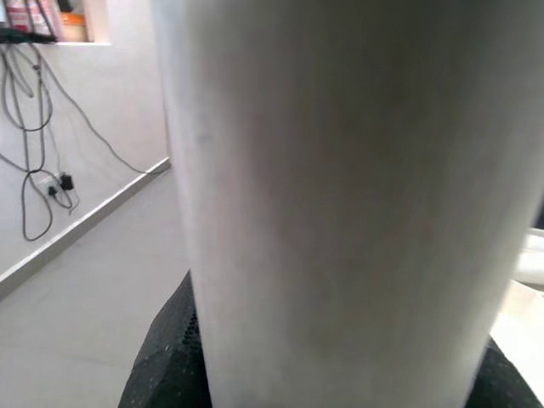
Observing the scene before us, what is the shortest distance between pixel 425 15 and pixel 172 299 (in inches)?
2.75

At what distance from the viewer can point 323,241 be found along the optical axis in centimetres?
5.6

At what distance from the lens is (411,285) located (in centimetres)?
5.7

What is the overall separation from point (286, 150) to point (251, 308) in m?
0.028

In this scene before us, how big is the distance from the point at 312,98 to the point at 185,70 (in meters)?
0.021

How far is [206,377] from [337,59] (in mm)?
59

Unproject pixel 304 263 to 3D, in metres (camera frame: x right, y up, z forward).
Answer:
(0.005, -0.011, 0.057)

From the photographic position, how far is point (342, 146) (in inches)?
2.08

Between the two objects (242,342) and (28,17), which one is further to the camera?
(28,17)

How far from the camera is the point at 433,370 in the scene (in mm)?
61

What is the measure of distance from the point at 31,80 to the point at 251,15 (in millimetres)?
1294

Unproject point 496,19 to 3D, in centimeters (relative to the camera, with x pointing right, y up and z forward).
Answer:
(3.3, 2.6, 5.1)

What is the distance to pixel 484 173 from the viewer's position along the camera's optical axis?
0.055 metres

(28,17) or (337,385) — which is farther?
(28,17)

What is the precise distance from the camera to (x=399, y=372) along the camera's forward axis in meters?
0.061

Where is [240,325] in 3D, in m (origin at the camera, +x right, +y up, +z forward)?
(-0.006, -0.023, 0.062)

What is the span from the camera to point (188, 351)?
6.3 centimetres

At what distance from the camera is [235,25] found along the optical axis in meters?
0.051

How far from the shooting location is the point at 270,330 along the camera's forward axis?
6.0 centimetres

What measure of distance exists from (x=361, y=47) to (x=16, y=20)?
128.0cm
